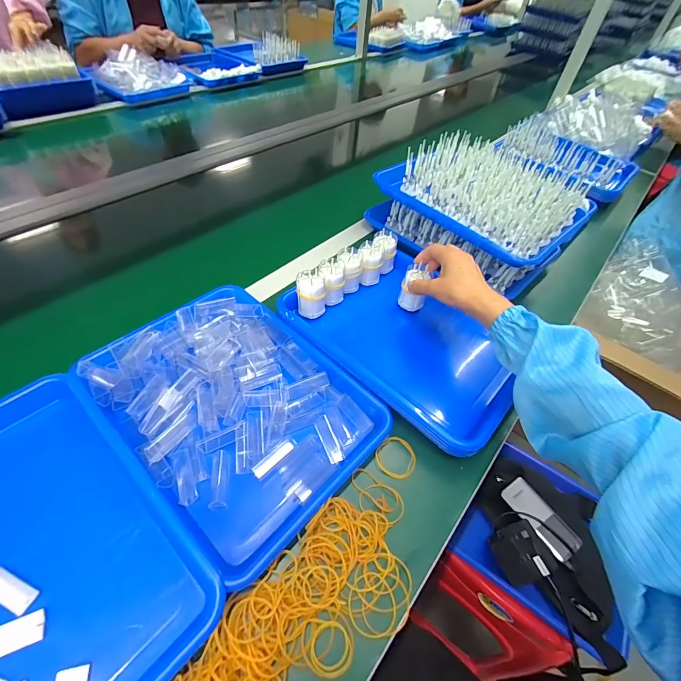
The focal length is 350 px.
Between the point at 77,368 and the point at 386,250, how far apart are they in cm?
44.8

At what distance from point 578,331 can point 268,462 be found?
1.138 ft

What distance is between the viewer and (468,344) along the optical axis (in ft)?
1.80

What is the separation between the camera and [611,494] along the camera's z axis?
26.5cm

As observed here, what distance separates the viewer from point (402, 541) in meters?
0.39

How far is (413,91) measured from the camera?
7.067 feet

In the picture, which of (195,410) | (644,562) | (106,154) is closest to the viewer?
(644,562)

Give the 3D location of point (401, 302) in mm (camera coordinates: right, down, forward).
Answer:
(96, -59, 548)

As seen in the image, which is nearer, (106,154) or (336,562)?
(336,562)

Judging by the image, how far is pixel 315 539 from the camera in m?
0.34

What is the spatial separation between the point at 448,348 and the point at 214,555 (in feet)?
1.36

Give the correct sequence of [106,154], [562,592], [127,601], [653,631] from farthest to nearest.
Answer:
1. [106,154]
2. [562,592]
3. [127,601]
4. [653,631]

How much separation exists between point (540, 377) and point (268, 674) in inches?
13.59

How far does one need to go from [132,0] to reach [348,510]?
1.78m

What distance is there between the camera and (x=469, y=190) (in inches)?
24.01

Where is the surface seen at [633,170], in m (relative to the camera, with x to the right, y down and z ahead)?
(0.777, -0.453, 0.935)

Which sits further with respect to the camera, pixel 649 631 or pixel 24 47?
pixel 24 47

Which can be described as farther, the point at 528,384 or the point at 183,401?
the point at 183,401

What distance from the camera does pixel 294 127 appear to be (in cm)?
152.6

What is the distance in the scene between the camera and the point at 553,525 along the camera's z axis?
1.908 feet

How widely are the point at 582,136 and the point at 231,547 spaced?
53.77 inches

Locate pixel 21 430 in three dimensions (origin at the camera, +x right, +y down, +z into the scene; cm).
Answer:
(-35.7, 10.1, 39.4)

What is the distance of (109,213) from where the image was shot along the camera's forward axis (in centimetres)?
163.5
